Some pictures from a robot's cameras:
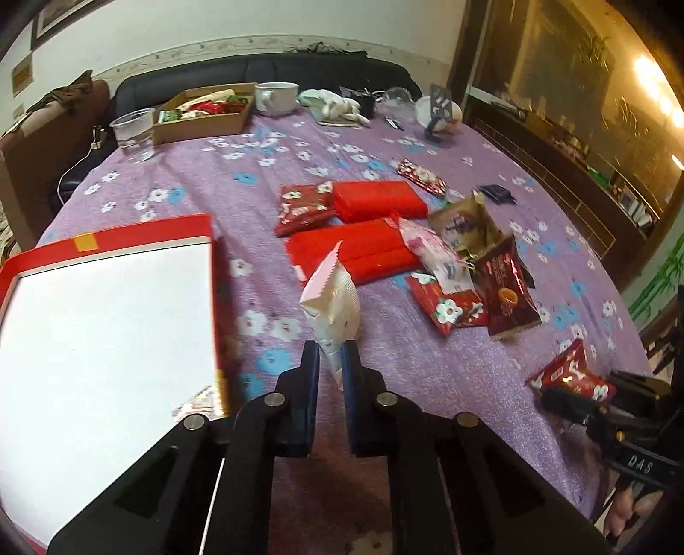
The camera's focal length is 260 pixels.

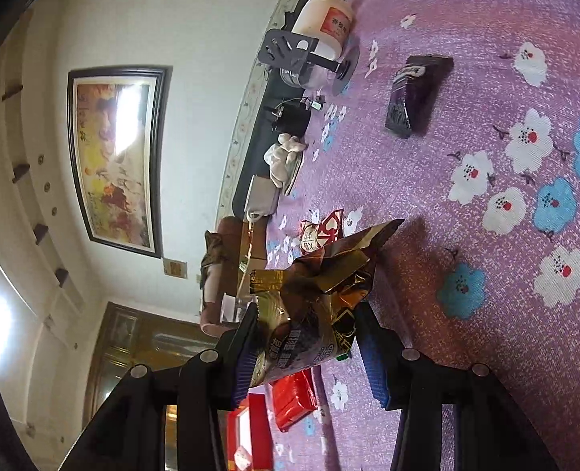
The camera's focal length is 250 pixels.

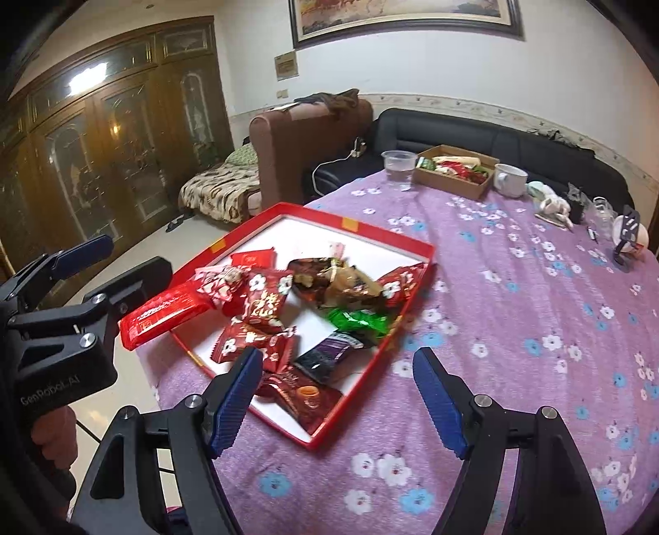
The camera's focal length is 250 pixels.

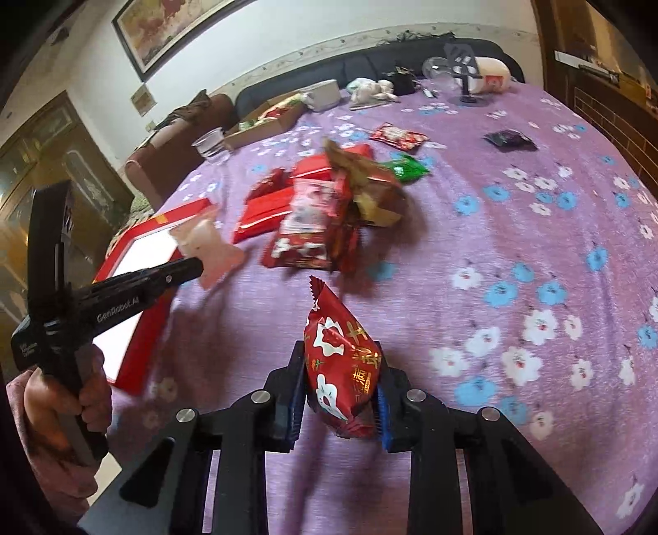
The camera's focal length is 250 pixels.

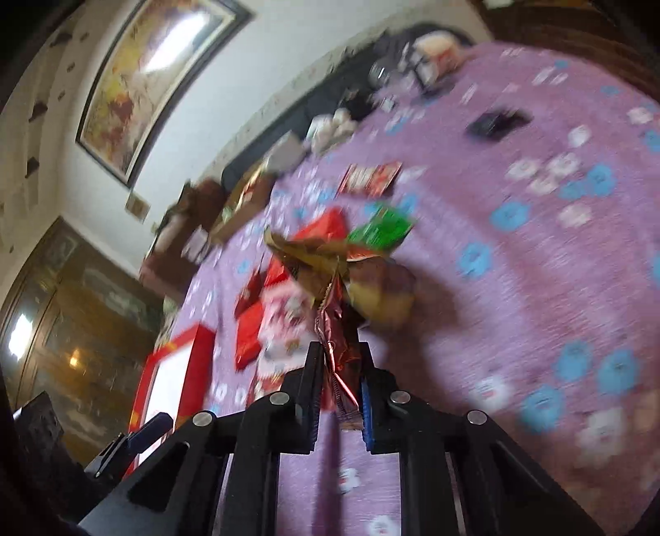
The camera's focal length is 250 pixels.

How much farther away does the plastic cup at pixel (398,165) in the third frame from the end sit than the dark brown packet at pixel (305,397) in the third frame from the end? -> 11.3 inches
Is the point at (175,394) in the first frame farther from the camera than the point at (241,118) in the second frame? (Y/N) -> N
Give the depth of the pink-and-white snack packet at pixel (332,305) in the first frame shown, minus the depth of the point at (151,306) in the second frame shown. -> -118.8 inches
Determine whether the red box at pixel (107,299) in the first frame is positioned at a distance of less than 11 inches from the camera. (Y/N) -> Y
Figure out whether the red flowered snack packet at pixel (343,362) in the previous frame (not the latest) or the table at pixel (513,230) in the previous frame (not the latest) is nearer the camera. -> the red flowered snack packet
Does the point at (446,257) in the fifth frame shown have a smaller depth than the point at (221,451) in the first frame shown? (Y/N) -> N
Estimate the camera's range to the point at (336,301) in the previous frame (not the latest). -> 4.3 inches
